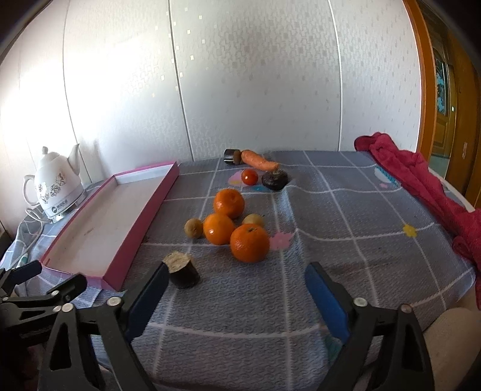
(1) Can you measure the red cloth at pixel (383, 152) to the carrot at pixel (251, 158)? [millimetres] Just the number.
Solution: 342
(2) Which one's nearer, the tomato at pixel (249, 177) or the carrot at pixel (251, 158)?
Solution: tomato
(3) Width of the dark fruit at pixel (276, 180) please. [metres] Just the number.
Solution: 0.042
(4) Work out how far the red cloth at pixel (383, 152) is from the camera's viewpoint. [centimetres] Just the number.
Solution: 33.8
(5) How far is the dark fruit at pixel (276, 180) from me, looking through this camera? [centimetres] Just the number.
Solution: 28.1
